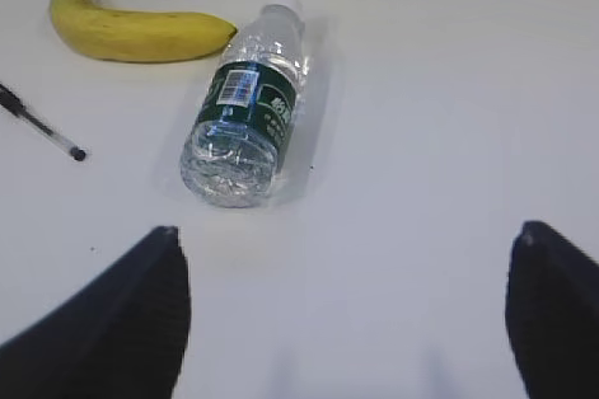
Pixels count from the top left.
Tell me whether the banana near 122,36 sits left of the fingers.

Yes.

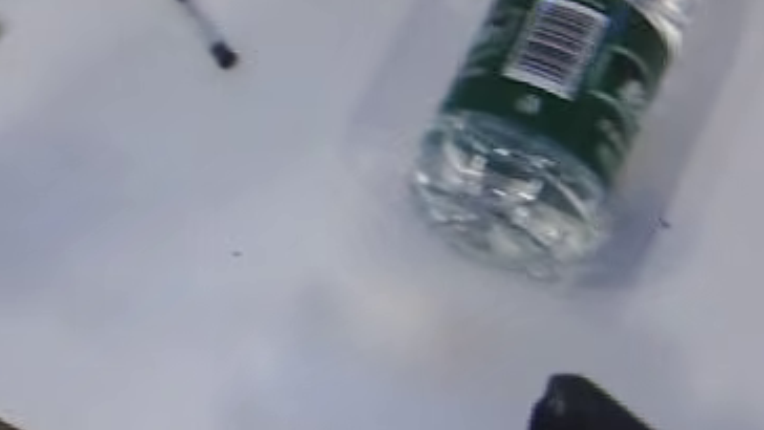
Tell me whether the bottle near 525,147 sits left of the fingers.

No.

